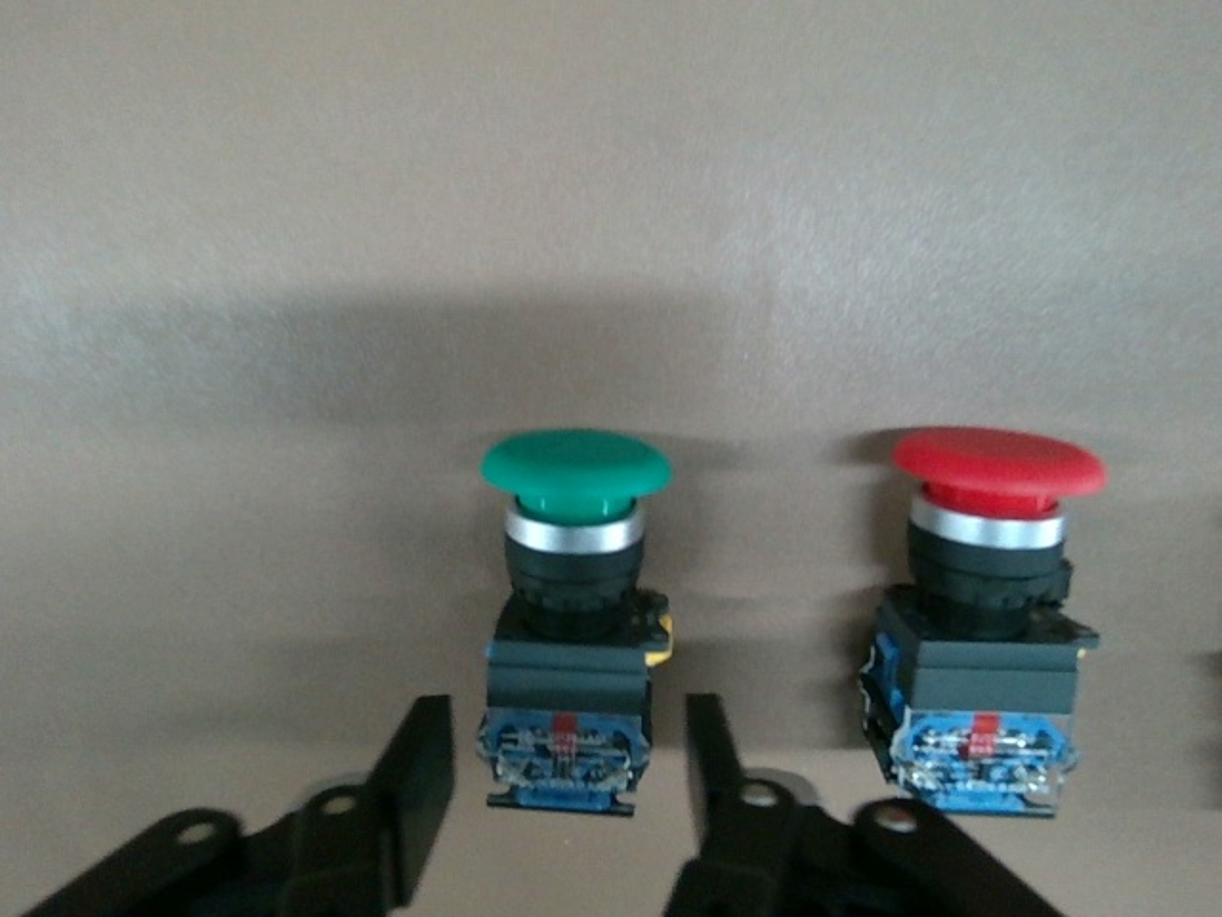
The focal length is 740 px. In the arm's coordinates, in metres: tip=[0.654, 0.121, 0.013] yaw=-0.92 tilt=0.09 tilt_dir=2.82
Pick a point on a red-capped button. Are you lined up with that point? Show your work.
Red-capped button: at (986, 472)
Where the gripper would land: (566, 730)
Error right in the picture ≈ 0.083 m
Error up in the picture ≈ 0.060 m
Picture right, in the arm's axes = (cos(yaw), sin(yaw)) = (cos(-0.92), sin(-0.92)) = (0.606, -0.796)
Picture up, in the arm's axes = (-sin(yaw), cos(yaw)) = (0.796, 0.606)
Move = error right × picture right + error up × picture up = 0.083 × (0.606, -0.796) + 0.060 × (0.796, 0.606) = (0.098, -0.030) m
Goal = tip + move = (0.654, 0.121) + (0.098, -0.030) = (0.752, 0.091) m
Distance to move = √(0.098² + (-0.030)²) = 0.102 m
Lined up (within 0.02 m)? 0.102 ≥ 0.02, so no
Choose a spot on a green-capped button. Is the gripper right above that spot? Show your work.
Green-capped button: at (566, 476)
Where the gripper would land: (566, 730)
Error right in the picture ≈ 0.003 m
Error up in the picture ≈ 0.060 m
Picture right, in the arm's axes = (cos(yaw), sin(yaw)) = (cos(-0.92), sin(-0.92)) = (0.606, -0.796)
Picture up, in the arm's axes = (-sin(yaw), cos(yaw)) = (0.796, 0.606)
Move = error right × picture right + error up × picture up = 0.003 × (0.606, -0.796) + 0.060 × (0.796, 0.606) = (0.050, 0.034) m
Goal = tip + move = (0.654, 0.121) + (0.050, 0.034) = (0.704, 0.155) m
Distance to move = √(0.050² + 0.034²) = 0.060 m
Lined up (within 0.02 m)? 0.060 ≥ 0.02, so no
